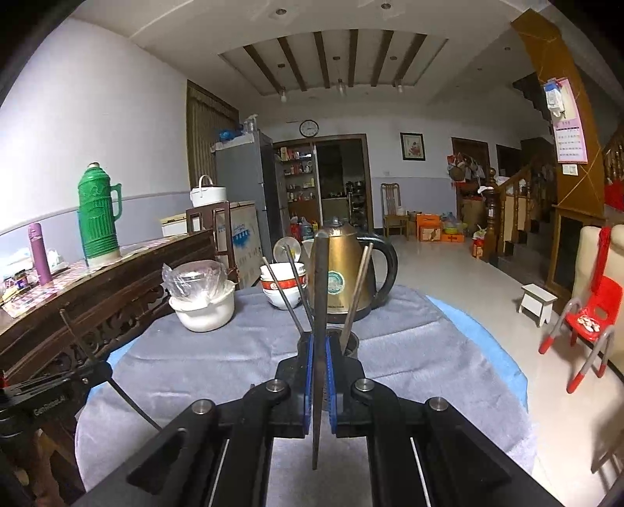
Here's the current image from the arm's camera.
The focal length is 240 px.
**Question:** Estimate how far from the lens the point at (490, 197) is.
1. 8.60 metres
2. 2.35 metres
3. 4.49 metres
**Answer:** 2.

**Question:** How far back from the lens is the brass kettle at (343, 277)?
1. 0.25 metres
2. 1.03 metres
3. 0.51 metres
**Answer:** 3.

**Question:** How far back from the point at (146, 187) is the point at (279, 178) along the optical axis?
1. 2.10 metres
2. 3.00 metres
3. 1.03 metres
4. 1.47 metres
**Answer:** 1.

